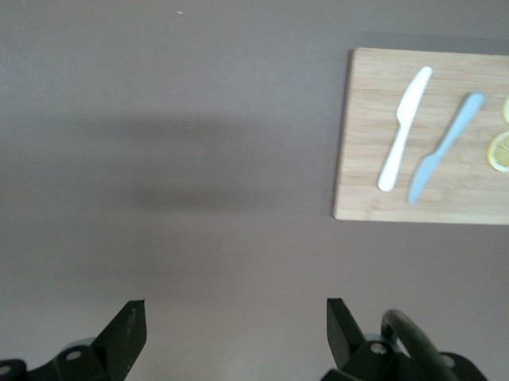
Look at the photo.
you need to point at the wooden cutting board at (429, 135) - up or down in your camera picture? Up
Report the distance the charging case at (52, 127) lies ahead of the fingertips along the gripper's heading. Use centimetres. Not found
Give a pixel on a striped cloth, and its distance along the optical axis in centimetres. Not found
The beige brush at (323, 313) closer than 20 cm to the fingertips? Not found
